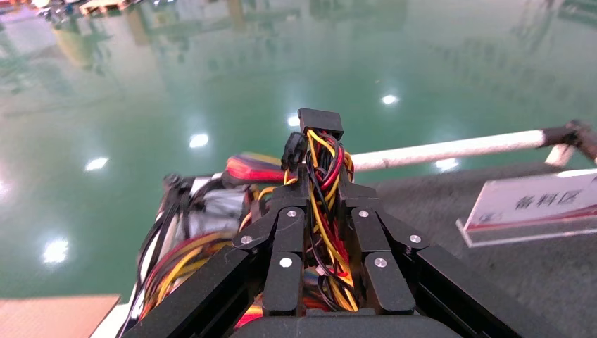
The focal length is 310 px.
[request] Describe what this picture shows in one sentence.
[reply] A black gripper holds a bundle of red, yellow and black wires above a work area, with a shiny green floor behind it and a small sign on a grey surface to the right.
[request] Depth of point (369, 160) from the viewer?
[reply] ~52.8 centimetres
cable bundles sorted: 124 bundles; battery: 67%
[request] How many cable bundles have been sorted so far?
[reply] 124 bundles
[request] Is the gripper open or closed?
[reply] Closed around some wires
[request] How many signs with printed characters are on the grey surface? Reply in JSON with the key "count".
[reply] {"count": 1}
